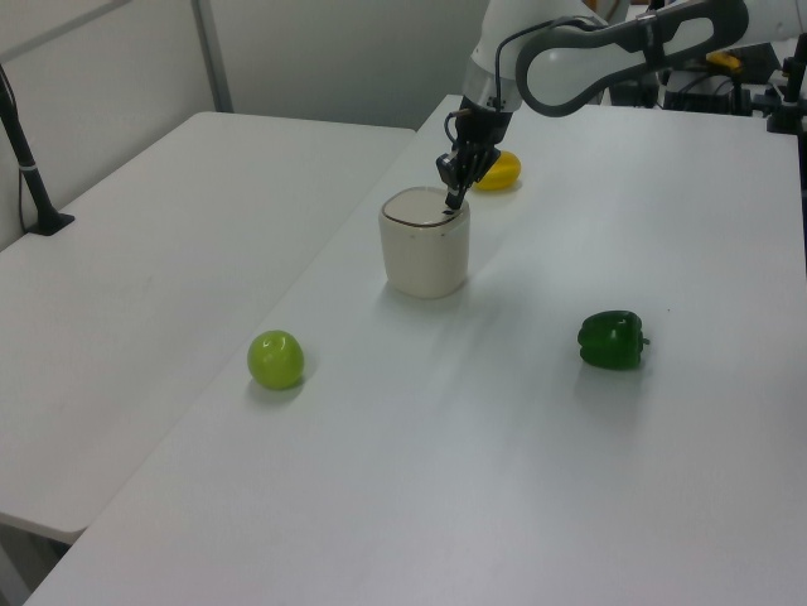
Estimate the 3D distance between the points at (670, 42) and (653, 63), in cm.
2.8
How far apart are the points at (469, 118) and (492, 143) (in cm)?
4.9
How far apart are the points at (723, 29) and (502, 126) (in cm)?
32.3
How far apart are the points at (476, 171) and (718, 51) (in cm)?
38.4
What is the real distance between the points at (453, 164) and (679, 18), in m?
0.361
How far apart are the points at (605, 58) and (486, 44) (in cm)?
18.9
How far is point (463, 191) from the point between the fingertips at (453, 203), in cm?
3.0
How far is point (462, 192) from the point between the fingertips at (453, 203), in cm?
3.2
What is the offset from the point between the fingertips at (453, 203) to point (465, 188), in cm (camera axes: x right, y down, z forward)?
1.8, -2.0, -2.4
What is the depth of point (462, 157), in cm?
110.3
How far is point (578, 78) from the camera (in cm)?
89.3
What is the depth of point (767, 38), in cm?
86.4
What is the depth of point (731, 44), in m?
0.854
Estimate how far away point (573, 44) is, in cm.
88.6
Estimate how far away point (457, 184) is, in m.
1.136
